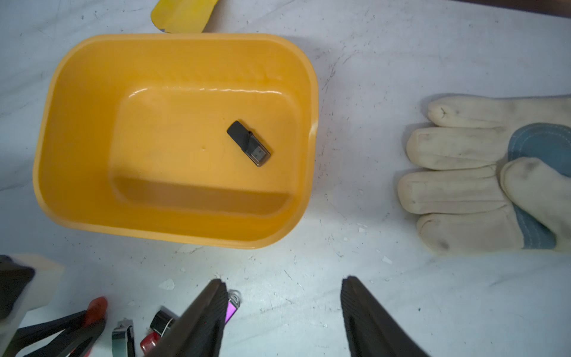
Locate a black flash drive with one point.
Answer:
(248, 142)

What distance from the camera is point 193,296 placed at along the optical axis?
0.713ft

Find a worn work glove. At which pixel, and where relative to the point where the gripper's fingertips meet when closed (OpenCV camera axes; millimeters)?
(479, 173), offset (188, -52, 96)

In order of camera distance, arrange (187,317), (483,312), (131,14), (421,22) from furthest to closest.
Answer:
(131,14) → (421,22) → (483,312) → (187,317)

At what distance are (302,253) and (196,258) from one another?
118mm

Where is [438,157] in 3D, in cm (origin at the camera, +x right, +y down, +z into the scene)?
(15.2, -1.6, 19.5)

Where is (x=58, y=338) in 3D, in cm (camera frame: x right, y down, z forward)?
(-21.0, 14.2, 18.7)

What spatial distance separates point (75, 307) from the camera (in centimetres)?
23.2

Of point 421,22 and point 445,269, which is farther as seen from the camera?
point 421,22

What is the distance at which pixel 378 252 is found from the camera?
0.663 feet

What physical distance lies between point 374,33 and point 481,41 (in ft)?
0.363

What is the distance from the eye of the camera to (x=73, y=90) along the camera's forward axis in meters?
0.195

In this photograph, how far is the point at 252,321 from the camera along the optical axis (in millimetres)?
207

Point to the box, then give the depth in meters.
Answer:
(76, 139), 0.202 meters

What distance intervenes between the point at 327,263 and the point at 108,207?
0.243m

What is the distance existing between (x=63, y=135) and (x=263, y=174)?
19.6 centimetres

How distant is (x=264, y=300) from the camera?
0.684ft

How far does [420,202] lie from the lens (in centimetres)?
19.3

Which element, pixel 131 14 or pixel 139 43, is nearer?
pixel 139 43

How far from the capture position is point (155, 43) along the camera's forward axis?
0.188 metres
